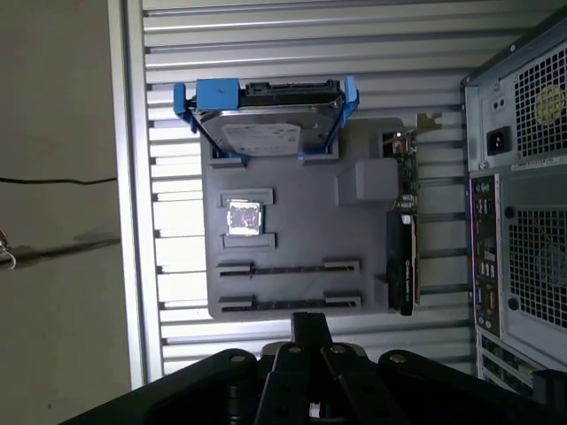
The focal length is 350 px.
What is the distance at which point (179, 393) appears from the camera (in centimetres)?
8.9

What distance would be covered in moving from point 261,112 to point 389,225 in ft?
0.571

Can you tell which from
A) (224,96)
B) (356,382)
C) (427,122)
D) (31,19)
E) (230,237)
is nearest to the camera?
(356,382)

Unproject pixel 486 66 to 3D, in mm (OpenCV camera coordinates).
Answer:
(191, -141, 327)

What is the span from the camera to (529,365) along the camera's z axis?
290 mm

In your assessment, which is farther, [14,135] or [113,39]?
[14,135]

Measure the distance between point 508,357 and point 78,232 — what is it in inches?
49.73

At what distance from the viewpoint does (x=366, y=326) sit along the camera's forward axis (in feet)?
1.247

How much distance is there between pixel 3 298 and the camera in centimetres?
120.5

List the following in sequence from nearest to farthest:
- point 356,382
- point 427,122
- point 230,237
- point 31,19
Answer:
point 356,382, point 427,122, point 230,237, point 31,19

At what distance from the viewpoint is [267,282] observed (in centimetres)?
37.3

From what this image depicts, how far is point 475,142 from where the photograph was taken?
1.197 ft

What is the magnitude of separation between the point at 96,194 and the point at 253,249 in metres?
1.028

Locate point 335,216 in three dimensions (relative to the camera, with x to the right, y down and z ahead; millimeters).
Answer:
(54, 0, 370)

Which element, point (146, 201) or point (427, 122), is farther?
point (146, 201)

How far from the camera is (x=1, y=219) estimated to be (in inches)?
46.76

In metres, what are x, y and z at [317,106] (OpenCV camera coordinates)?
(0.022, -0.071, 0.226)

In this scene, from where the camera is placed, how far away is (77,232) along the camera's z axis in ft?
3.902

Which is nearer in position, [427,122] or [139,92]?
[427,122]

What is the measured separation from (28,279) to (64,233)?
0.684ft

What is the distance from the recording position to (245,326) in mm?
381

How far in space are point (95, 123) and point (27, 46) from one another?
0.343 m

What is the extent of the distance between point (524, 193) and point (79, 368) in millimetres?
1414
